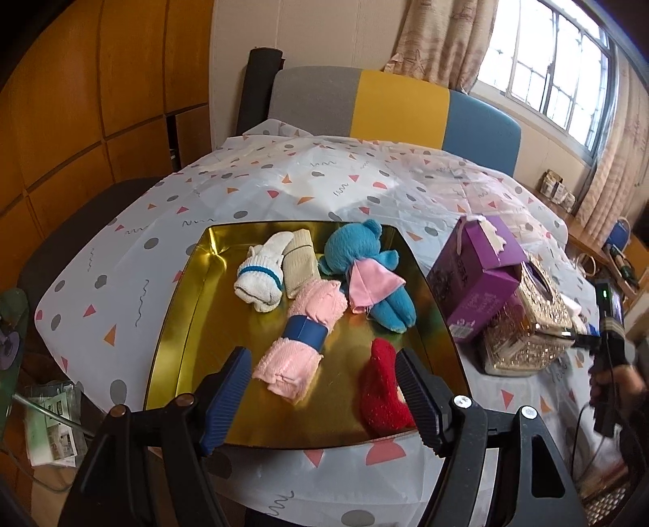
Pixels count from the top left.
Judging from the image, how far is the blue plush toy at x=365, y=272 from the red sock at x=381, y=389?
~5.6 inches

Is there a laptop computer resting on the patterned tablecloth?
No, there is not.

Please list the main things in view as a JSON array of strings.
["gold tray", "blue plush toy", "rolled pink cloth with a blue band", "red sock", "white and blue rolled sock", "beige rolled sock", "purple box", "gold glittery box", "patterned tablecloth", "padded headboard", "window", "curtains", "black gripper jaws", "hand"]

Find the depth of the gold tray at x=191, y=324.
~10.4 inches

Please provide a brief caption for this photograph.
Robot gripper facing a tray of soft items

